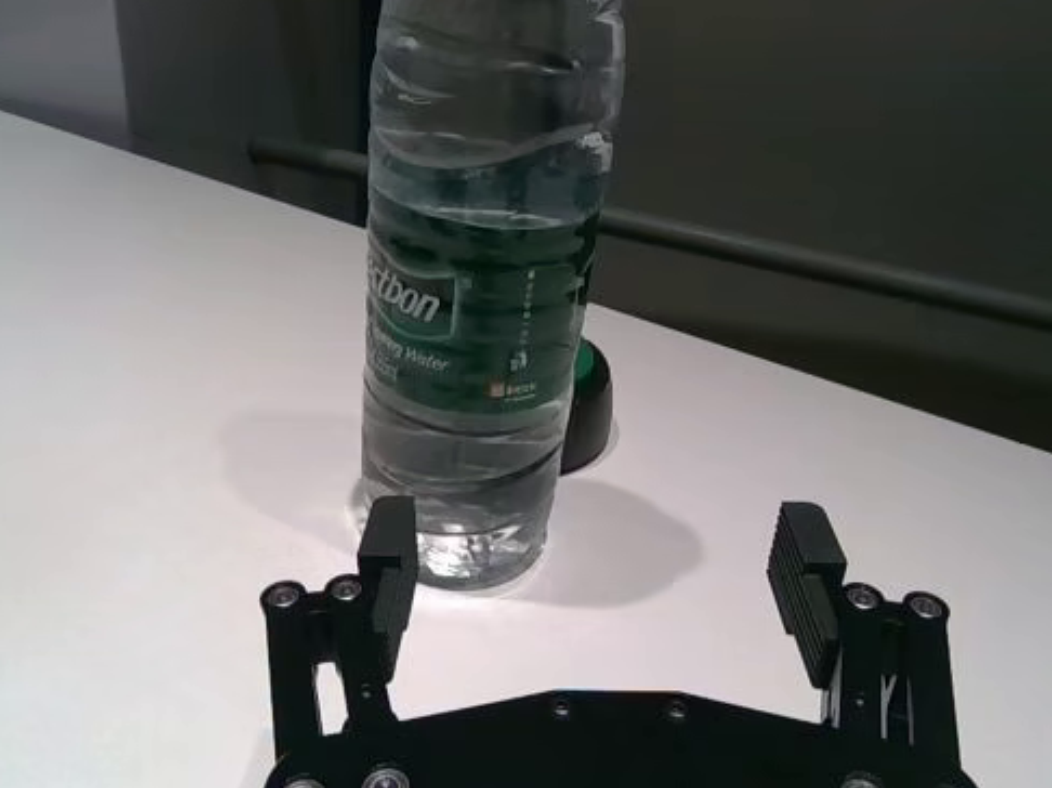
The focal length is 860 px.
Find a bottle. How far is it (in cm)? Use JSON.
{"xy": [498, 68], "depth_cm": 18.9}
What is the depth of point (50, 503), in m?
0.28
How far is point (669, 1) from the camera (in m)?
0.77
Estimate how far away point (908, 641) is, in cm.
13.7
